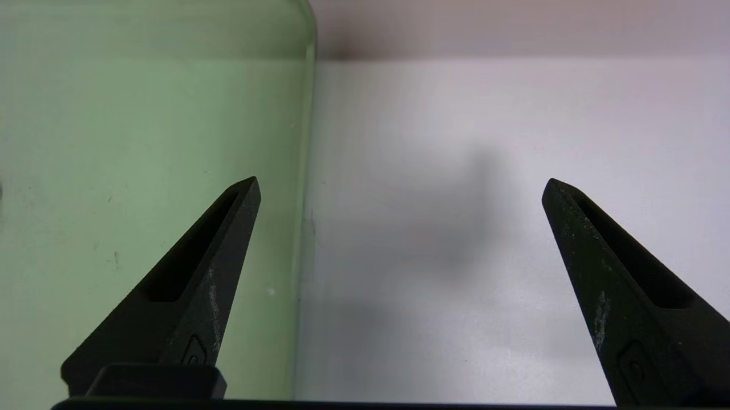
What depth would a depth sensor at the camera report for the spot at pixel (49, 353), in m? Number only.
0.201

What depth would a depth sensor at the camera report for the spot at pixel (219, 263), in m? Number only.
0.093

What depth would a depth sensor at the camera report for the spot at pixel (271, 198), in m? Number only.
0.193

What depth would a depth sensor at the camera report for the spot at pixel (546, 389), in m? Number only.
0.170

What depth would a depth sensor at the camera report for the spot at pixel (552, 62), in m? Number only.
0.183

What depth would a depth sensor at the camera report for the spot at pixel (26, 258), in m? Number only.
0.207

